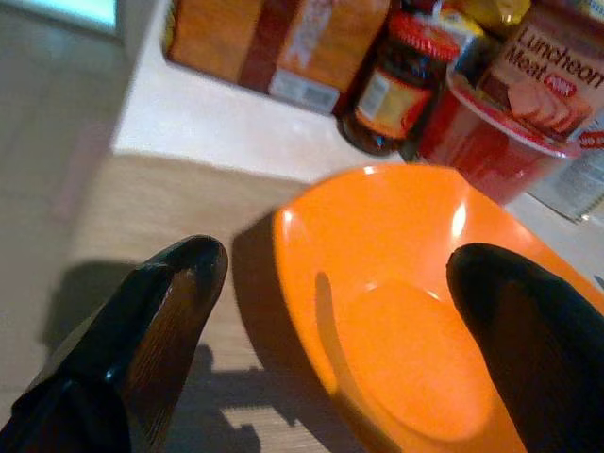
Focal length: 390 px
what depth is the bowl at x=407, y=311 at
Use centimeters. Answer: 23.0 cm.
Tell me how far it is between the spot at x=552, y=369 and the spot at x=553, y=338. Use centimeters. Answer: 0.5 cm.
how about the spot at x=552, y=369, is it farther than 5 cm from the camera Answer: Yes.
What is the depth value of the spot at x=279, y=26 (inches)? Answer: 11.8 in.
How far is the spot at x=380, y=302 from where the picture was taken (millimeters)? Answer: 227 mm.
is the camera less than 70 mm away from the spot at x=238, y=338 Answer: No.
